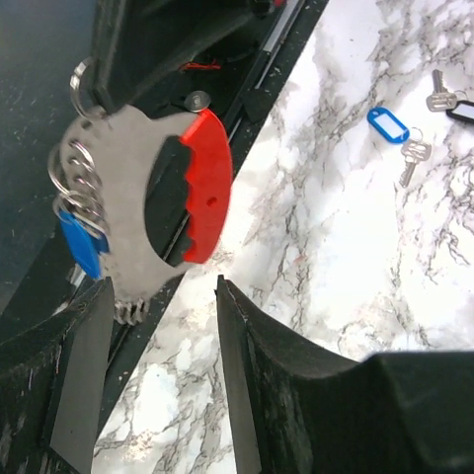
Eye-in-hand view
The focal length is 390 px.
Suppose the black-tagged key at (470, 113) gets flicked horizontally so it leaves the picture as soon as possible. Does it go left or right?
A. left B. right
B
If the image were rotated 180 degrees, which side of the blue-tagged key at (380, 118) would the black-tagged key at (470, 113) be on, right or left?
A. right B. left
B
